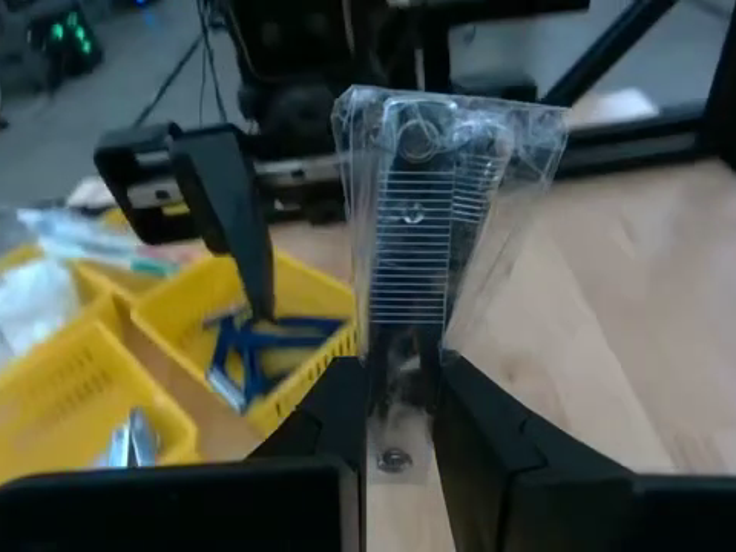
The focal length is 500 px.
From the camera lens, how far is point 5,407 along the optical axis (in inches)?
13.07

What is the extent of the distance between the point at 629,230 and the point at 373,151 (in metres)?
0.42

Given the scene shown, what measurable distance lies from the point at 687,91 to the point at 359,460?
9.144ft

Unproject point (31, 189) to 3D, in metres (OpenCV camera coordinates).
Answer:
(-1.827, -0.470, 2.629)

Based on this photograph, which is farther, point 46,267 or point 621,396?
point 46,267

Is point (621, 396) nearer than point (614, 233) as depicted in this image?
Yes

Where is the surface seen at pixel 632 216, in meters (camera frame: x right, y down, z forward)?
(0.233, -0.052, 0.442)

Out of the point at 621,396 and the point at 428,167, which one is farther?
the point at 621,396

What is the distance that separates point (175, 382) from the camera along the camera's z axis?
1.232 ft

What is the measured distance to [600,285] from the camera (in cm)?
38.7

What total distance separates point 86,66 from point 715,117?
189.52 inches

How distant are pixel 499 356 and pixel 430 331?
27.8 centimetres

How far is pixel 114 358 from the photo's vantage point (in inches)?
14.43

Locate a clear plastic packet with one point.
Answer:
(427, 215)

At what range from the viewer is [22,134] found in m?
3.27

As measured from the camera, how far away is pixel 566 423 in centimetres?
30.7

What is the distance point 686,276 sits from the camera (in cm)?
38.1

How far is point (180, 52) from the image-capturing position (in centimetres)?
402.2
